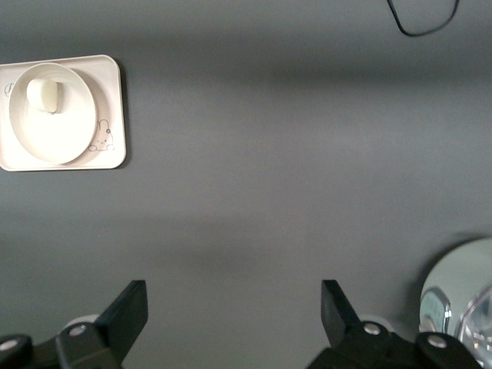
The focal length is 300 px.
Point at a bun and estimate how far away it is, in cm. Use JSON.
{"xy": [43, 94], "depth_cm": 57.1}
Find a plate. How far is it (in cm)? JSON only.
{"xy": [46, 134], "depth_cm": 61.8}
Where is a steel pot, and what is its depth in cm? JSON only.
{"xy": [478, 327], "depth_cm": 48.3}
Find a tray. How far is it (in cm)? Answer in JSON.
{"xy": [114, 115], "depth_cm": 59.1}
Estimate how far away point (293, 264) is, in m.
0.571
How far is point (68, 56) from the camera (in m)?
0.594
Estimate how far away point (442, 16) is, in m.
0.477
